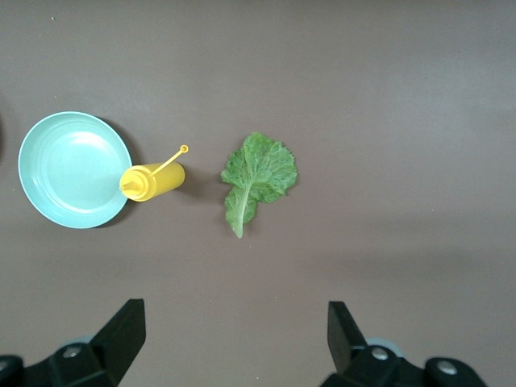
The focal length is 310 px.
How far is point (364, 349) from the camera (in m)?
0.110
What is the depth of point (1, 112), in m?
0.541
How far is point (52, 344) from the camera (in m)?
0.603
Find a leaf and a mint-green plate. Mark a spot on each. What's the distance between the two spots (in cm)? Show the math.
Leaf: at (260, 171), depth ≈ 52.2 cm
Mint-green plate: at (74, 160), depth ≈ 54.1 cm
Gap in the image plane ≈ 32.6 cm
Depth gap = 54.1 − 52.2 = 1.9 cm
Total distance = √(gap in the image plane² + depth gap²) = √(32.6² + 1.9²) = 32.7 cm
